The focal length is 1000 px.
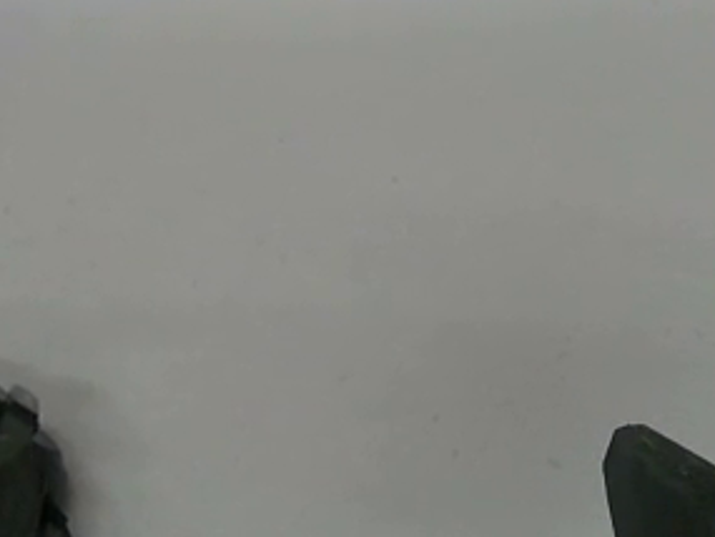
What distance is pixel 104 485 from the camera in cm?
46.9

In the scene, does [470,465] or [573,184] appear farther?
[573,184]

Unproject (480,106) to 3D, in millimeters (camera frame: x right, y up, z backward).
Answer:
(65, 84, -527)

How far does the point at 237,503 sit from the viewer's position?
1.459ft

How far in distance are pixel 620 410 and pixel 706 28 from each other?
8.51 inches

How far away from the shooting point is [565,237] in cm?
47.0

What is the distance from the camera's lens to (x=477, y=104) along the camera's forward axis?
20.82 inches

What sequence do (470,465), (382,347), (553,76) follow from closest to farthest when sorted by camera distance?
(470,465) → (382,347) → (553,76)

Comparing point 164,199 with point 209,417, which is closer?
point 209,417

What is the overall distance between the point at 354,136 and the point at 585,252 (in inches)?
5.77

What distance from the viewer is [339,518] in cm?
42.7

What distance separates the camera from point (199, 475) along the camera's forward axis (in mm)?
457

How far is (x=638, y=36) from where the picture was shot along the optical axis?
52.2 cm

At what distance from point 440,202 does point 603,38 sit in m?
0.127

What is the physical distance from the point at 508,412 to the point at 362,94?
0.693 ft

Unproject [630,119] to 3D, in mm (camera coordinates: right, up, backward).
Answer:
(135, 73, -496)

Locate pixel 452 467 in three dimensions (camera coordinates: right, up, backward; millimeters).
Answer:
(41, -86, -425)

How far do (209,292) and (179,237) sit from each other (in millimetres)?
43

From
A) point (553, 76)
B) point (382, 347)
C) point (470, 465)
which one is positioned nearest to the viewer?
point (470, 465)

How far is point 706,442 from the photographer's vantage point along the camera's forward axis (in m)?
0.399

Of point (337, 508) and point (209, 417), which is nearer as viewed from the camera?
point (337, 508)

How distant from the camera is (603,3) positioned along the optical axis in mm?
540

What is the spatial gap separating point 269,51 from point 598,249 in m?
0.242
